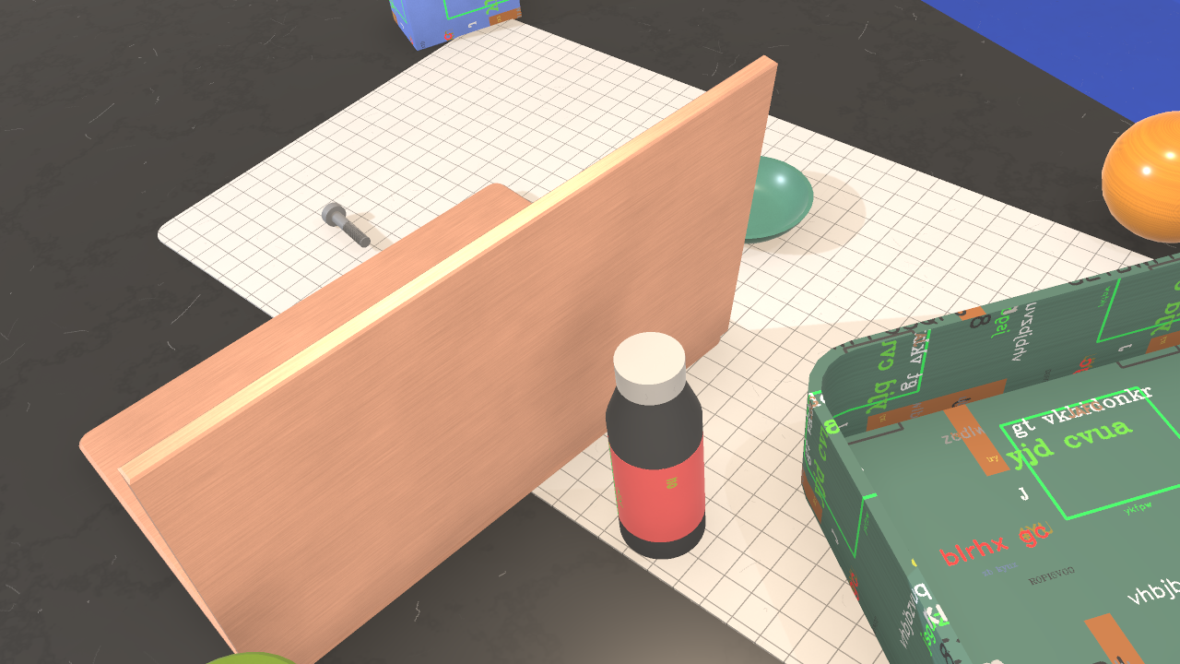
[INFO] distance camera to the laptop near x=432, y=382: 421 millimeters
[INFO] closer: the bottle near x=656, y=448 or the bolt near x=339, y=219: the bottle
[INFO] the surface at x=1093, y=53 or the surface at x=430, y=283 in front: the surface at x=430, y=283
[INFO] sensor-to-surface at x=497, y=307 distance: 422 millimeters
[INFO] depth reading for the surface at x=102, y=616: 529 millimeters
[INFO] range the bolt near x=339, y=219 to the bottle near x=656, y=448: 340 millimeters
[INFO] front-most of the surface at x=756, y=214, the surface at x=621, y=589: the surface at x=621, y=589
